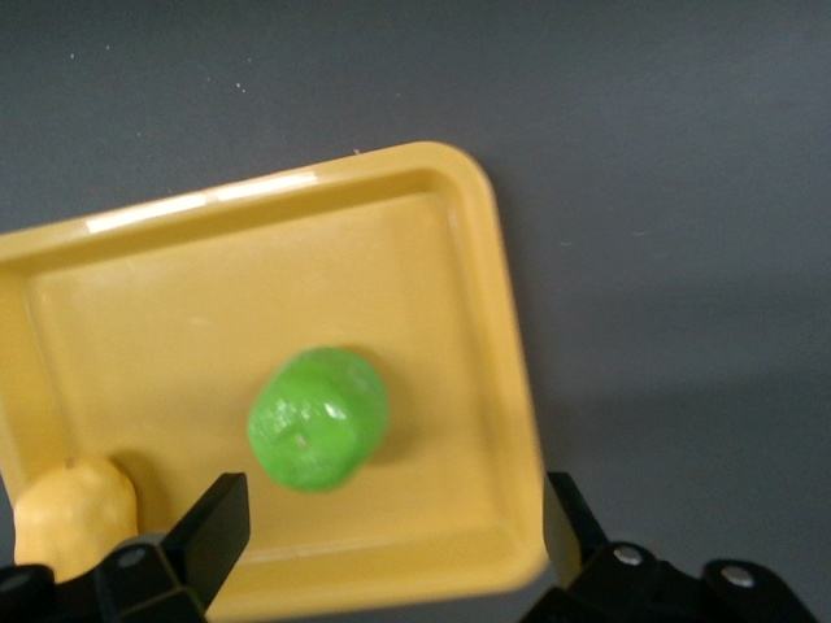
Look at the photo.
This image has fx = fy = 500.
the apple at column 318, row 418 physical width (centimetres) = 8
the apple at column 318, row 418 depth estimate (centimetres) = 24
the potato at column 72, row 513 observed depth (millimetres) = 294
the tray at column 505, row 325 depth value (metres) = 0.27
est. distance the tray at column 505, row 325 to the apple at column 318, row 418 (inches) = 4
